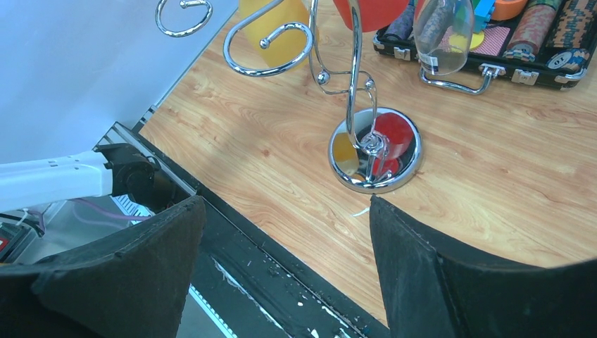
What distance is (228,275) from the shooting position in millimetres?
485

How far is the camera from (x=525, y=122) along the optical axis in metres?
0.422

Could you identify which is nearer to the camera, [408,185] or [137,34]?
[408,185]

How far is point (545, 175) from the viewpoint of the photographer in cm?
38.8

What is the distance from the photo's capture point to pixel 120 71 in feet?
2.362

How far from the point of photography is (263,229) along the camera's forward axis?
50.1 centimetres

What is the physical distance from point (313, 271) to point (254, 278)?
9.7 centimetres

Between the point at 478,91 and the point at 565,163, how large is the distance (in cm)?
14.9

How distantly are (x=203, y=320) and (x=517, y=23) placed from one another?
67.2cm

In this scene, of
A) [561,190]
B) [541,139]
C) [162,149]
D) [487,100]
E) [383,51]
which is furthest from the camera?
[162,149]

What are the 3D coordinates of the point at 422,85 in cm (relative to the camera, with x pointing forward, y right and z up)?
(50.3, 21.2, 13.7)

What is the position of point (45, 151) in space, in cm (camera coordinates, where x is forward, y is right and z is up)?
(68.5, -57.3, 3.5)

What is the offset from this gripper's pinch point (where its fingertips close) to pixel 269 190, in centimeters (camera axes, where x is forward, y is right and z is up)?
(37.7, -3.8, -2.2)

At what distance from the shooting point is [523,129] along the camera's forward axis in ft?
1.374

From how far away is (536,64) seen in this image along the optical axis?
1.348 ft

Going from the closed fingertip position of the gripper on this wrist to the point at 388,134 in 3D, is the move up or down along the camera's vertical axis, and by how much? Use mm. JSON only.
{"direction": "up", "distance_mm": 69}

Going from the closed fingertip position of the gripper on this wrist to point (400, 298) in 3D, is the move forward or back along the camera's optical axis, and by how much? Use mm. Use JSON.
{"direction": "back", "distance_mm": 47}

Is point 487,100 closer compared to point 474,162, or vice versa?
point 474,162

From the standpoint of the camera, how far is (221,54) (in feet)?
2.392

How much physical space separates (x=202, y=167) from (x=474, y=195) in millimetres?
473

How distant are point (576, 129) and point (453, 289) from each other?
47.7cm

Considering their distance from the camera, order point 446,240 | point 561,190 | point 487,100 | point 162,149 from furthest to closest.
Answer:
point 162,149 > point 487,100 > point 561,190 > point 446,240

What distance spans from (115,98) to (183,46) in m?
0.220

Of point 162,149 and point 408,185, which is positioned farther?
point 162,149

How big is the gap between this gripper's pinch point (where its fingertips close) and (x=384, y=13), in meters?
0.309

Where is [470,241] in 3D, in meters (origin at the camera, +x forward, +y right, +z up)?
(0.388, 0.226, -0.096)

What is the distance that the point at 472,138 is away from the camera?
1.440ft
